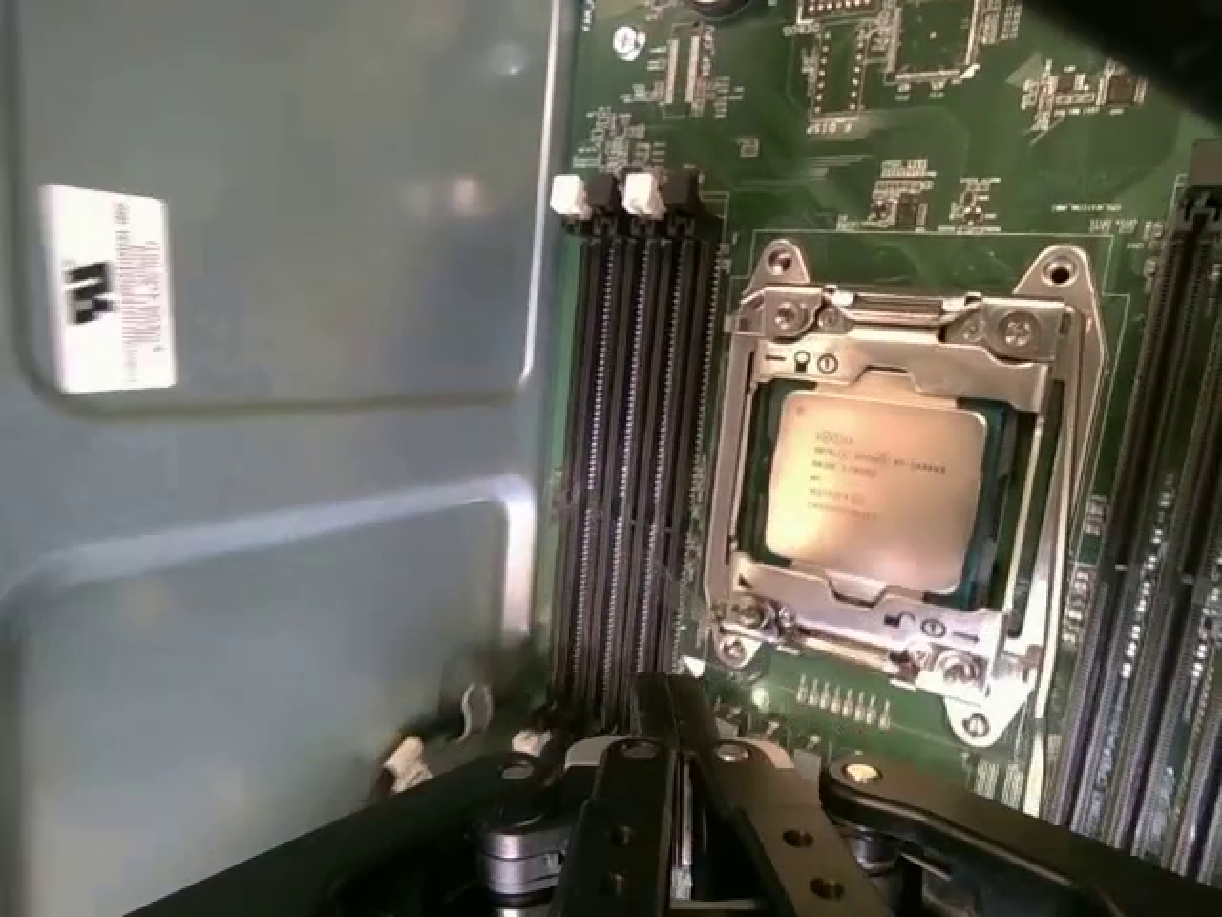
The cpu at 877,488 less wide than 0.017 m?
Nope
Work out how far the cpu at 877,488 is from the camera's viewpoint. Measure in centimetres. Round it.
Around 16 cm
